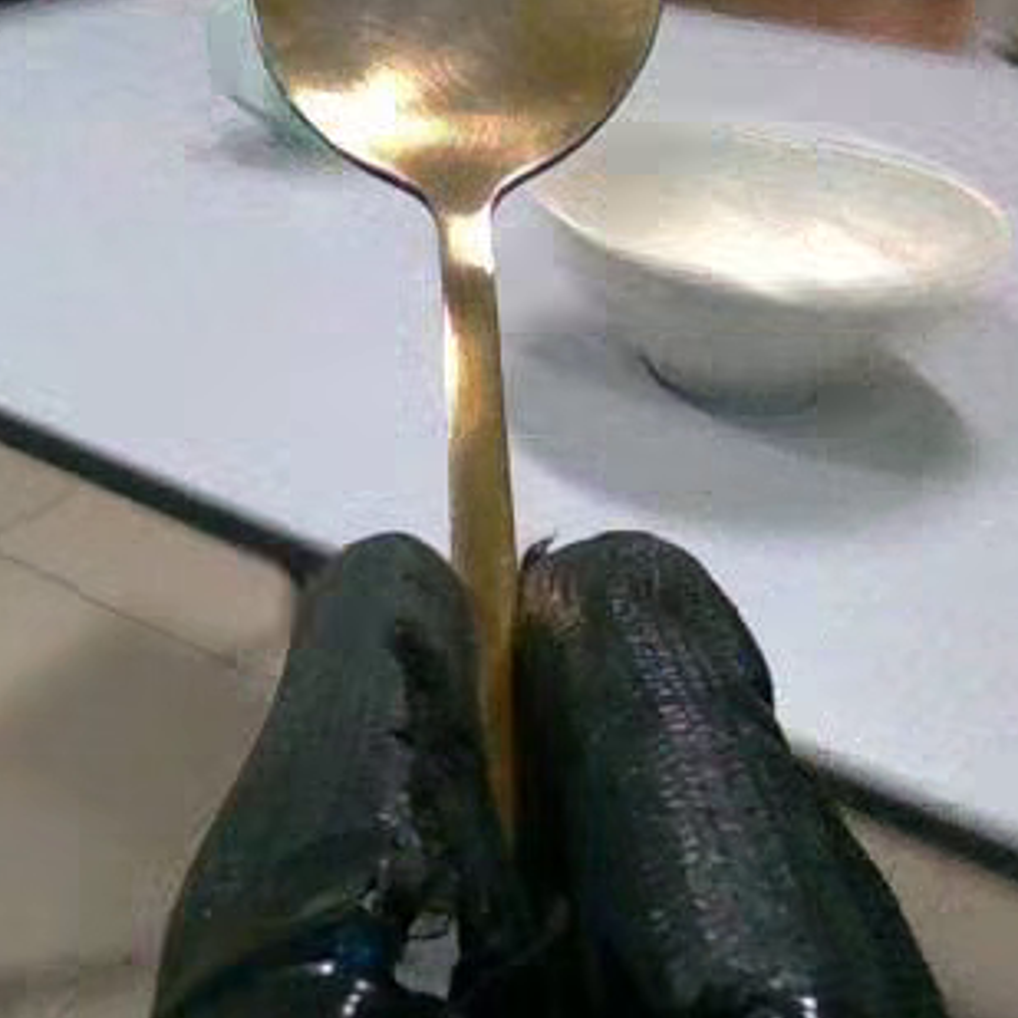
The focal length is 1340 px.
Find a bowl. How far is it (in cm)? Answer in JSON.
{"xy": [749, 252], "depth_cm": 45.1}
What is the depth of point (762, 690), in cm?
7.8
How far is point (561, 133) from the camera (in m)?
0.12
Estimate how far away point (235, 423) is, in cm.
40.2
